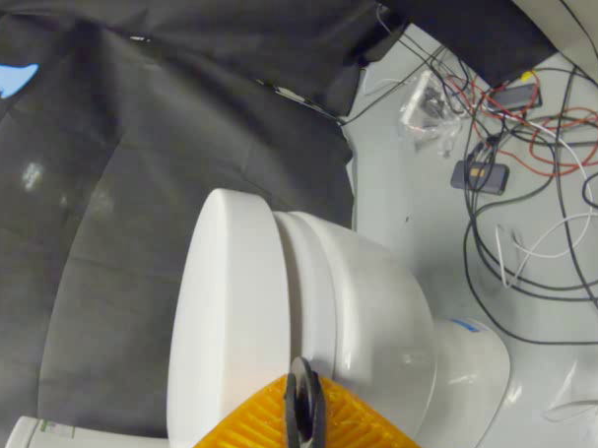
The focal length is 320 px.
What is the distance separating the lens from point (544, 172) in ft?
1.04

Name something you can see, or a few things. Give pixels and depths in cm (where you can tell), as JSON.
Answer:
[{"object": "pedestal", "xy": [473, 372]}, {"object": "black cloth wall", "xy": [108, 185], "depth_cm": 61.0}]

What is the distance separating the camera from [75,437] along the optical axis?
14.64 inches

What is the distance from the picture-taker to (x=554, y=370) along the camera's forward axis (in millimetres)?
220

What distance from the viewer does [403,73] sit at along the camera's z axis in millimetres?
685

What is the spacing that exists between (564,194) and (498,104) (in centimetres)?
19.4

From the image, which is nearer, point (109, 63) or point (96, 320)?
point (96, 320)

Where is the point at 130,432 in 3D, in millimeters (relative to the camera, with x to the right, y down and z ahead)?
(-348, 469, 450)

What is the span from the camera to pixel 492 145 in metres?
0.41

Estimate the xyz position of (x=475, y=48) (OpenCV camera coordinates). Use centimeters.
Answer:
(24.2, -29.2, 33.7)

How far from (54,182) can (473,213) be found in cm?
78.8

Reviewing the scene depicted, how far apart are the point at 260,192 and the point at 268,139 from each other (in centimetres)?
18.1

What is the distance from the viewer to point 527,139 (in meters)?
0.34

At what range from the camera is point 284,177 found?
0.83 metres

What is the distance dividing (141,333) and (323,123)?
0.84m

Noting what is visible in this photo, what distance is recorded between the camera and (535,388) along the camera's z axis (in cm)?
22.9

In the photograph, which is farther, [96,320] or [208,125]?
[208,125]

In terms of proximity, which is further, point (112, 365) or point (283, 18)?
point (283, 18)
